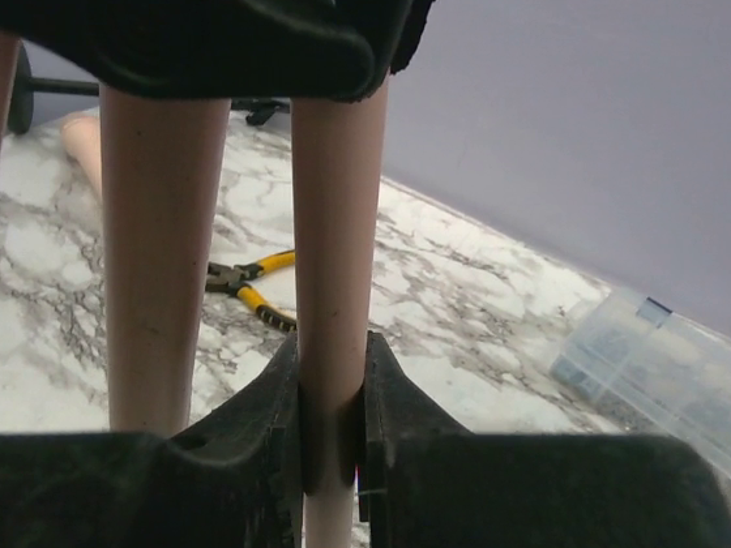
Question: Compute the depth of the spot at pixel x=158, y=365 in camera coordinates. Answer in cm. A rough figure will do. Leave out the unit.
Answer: 11

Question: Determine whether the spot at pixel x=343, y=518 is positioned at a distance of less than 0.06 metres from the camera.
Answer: no

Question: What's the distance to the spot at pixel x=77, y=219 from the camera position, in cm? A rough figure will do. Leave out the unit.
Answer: 51

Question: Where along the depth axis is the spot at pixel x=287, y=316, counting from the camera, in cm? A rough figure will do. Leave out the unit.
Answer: 45

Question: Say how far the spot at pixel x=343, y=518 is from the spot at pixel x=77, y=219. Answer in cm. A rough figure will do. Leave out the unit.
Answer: 49

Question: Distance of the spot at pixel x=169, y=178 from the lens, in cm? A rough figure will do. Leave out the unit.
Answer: 9

